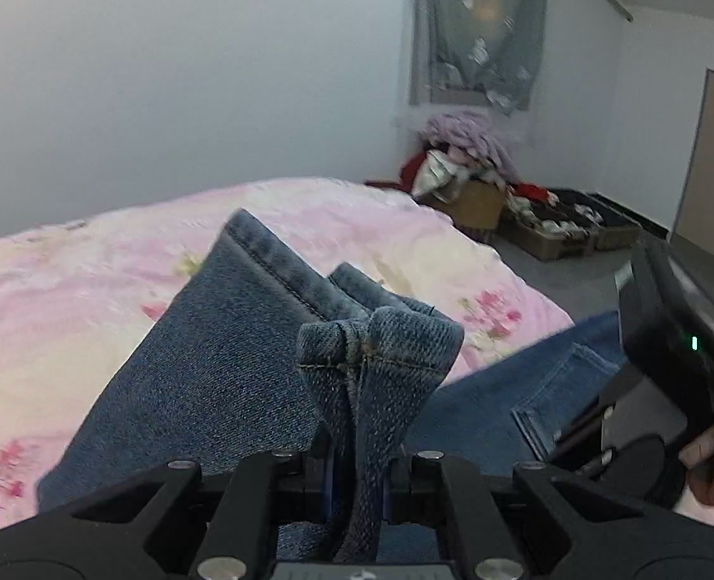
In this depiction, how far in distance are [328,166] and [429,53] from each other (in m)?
0.756

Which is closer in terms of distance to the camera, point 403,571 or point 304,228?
point 403,571

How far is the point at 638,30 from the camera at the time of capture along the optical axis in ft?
7.415

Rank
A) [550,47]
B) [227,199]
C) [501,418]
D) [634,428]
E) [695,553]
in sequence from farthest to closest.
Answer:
[550,47]
[227,199]
[501,418]
[634,428]
[695,553]

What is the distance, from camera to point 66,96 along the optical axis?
1375mm

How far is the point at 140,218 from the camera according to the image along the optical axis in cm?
77.0

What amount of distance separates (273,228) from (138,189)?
1.204 metres

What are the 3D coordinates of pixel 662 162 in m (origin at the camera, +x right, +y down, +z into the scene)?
(1.903, -0.833, 2.439)

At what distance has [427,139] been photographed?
220.0cm

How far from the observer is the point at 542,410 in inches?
15.67

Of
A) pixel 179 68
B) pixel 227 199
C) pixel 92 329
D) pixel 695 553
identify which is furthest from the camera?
pixel 179 68

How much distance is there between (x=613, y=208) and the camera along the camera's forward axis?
282.2 centimetres

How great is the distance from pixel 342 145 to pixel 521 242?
99.9 centimetres

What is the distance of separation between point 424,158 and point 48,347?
6.719 feet

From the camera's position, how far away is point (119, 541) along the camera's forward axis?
59mm

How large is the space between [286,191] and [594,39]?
8.295 feet

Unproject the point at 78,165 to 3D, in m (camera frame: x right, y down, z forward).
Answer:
(-1.034, -0.476, 1.498)

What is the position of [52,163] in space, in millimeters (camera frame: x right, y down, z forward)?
(-1123, -485, 1441)

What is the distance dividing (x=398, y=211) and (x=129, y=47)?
1340mm

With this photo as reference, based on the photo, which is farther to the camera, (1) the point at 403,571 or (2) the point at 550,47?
(2) the point at 550,47

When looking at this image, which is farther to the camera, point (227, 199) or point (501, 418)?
point (227, 199)

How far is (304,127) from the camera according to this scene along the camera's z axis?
6.346 ft

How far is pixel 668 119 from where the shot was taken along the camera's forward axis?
231.5 centimetres
